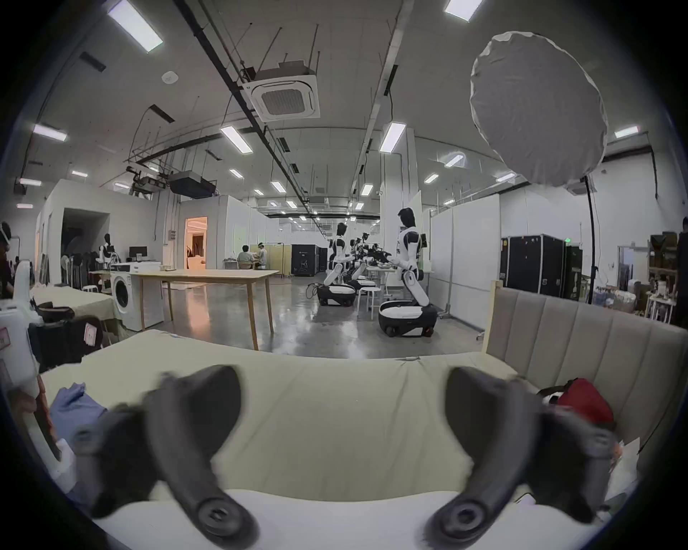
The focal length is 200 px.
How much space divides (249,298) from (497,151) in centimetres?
215.5

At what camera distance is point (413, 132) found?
5.311m

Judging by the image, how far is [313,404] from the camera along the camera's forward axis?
1.834 feet

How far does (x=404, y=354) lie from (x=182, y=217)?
8.465m

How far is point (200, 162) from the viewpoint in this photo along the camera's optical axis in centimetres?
599.5

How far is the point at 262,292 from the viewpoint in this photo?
195.91 inches

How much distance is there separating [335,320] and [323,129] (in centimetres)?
605.0

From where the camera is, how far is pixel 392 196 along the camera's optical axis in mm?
5649

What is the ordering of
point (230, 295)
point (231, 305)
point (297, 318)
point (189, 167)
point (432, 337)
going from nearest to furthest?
point (432, 337) < point (297, 318) < point (231, 305) < point (230, 295) < point (189, 167)

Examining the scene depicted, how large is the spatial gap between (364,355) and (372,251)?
108.6 centimetres

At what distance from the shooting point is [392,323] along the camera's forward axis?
2270 mm

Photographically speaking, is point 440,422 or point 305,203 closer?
point 440,422

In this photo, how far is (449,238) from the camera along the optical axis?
3.047 m

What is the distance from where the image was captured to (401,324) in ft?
7.336

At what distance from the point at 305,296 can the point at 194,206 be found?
5784 millimetres

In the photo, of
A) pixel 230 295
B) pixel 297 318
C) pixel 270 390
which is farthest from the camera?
pixel 230 295

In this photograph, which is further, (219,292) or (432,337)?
(219,292)

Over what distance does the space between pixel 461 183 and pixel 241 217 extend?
368.55 inches

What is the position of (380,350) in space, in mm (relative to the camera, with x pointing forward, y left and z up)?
(1958, -365, -767)

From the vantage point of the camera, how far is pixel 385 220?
5757mm

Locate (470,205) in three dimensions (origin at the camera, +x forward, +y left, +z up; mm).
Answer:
(2441, -1811, 1003)

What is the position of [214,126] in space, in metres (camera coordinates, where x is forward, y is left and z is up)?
(4.142, 3.841, 4.432)

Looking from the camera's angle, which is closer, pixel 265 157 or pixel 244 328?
pixel 244 328
